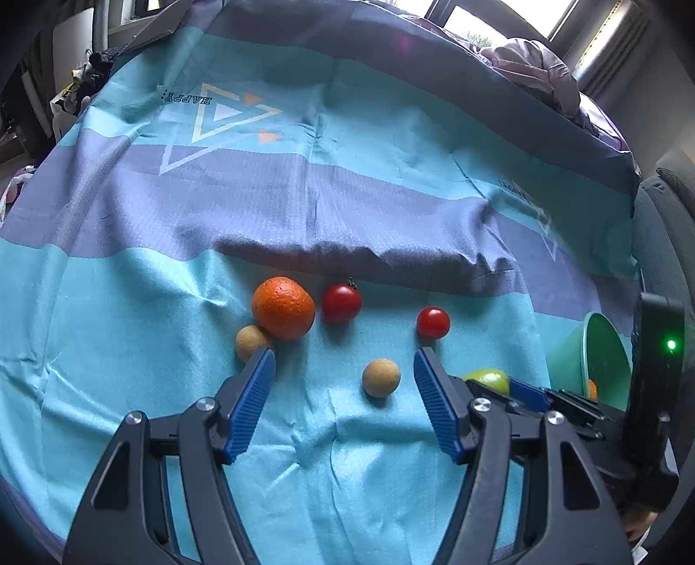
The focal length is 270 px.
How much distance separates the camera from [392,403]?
17.8 cm

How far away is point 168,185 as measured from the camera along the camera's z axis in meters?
0.21

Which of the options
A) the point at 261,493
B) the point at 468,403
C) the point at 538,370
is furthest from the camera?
the point at 538,370

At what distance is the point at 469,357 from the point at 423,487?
123mm

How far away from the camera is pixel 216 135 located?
0.26m

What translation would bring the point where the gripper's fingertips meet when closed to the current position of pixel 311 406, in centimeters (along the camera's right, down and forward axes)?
(-2.4, 4.6, 3.3)

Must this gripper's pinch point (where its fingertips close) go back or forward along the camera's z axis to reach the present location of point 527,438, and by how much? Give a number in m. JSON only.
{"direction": "back", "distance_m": 0.071}

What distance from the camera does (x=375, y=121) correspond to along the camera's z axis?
1.157 ft

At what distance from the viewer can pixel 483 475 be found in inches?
1.80

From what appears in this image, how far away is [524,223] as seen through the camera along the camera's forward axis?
0.38m

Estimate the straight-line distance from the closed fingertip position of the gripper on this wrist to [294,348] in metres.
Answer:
0.06

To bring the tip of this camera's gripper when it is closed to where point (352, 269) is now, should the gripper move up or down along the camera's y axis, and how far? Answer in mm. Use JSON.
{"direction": "up", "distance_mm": 47}

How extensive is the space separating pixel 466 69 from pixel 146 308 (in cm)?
60.9

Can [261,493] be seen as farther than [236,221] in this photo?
No

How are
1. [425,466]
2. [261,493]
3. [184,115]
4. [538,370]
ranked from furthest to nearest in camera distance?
[184,115] → [538,370] → [425,466] → [261,493]

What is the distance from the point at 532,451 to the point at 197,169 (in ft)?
1.06

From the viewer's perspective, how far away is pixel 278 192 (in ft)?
0.76

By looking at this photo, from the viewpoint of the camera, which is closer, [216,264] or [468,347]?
[216,264]

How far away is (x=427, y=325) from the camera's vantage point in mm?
205

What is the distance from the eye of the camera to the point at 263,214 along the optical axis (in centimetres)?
21.4

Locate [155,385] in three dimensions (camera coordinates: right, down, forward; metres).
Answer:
(-0.116, 0.060, 0.120)

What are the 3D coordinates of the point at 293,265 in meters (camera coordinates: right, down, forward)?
(-0.039, -0.014, 0.188)

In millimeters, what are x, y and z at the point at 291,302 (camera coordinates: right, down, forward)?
(-35, 11, 159)

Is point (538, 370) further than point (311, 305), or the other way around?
point (538, 370)

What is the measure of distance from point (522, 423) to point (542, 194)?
24.60 inches

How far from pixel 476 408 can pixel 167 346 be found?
15.9cm

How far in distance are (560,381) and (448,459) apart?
13.5 cm
